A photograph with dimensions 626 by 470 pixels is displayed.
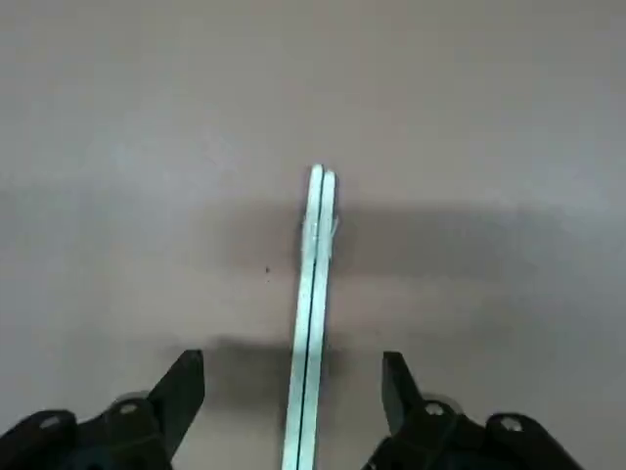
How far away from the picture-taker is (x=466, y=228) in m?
0.17

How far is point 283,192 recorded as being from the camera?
16.7cm

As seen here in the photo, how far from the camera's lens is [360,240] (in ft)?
0.56

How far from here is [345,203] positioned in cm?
16.8

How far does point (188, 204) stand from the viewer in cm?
16.5

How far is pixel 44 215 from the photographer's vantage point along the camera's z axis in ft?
0.54

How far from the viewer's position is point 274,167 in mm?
166

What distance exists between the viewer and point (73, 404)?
17.0 cm

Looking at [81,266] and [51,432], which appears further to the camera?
[81,266]

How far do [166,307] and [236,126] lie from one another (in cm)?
8.5

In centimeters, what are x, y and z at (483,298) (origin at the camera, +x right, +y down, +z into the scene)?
(7.8, 2.7, 17.4)

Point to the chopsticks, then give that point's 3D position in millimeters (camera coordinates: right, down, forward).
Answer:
(314, 294), at (0, 24, 169)

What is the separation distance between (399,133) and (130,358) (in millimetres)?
156

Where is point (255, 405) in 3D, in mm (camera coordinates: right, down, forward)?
(-27, 76, 173)

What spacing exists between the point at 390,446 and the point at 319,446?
111 millimetres

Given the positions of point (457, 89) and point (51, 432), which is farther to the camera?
point (457, 89)

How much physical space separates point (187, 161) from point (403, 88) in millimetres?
99
